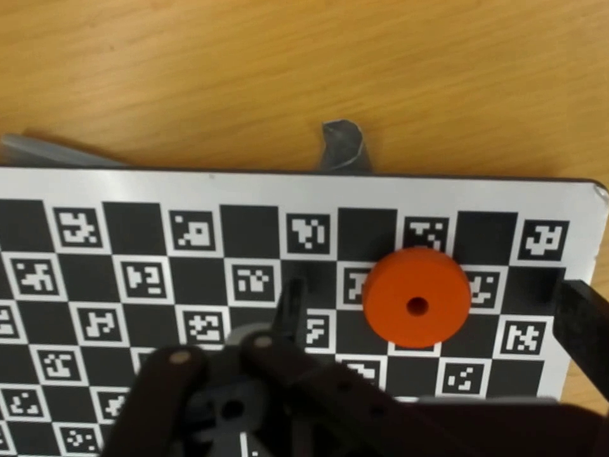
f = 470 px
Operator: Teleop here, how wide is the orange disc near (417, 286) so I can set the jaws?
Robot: approximately 3.6 cm
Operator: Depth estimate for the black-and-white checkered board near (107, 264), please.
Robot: approximately 16.8 cm
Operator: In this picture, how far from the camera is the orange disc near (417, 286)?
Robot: approximately 15.6 cm
